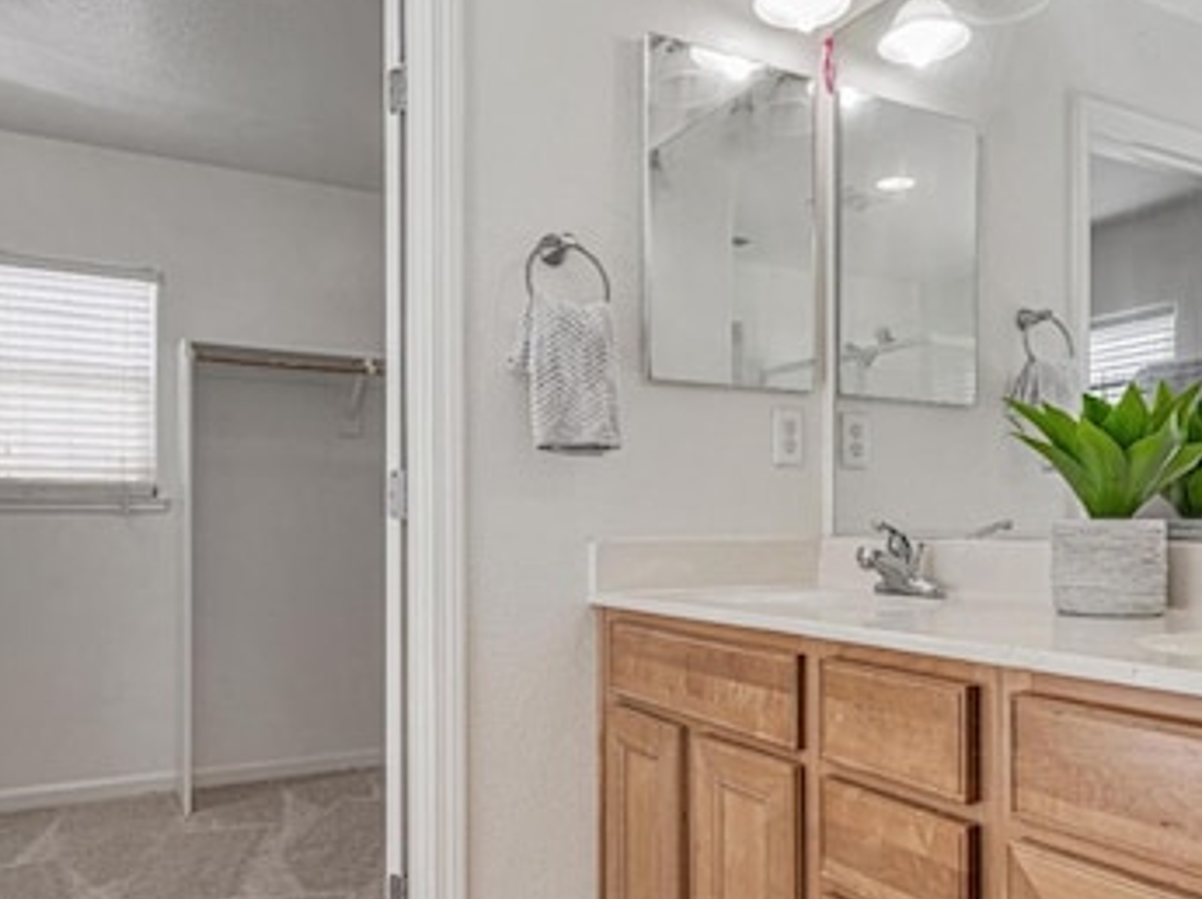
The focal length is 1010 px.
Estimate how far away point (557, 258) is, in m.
1.867
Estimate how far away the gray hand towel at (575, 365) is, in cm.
177.9
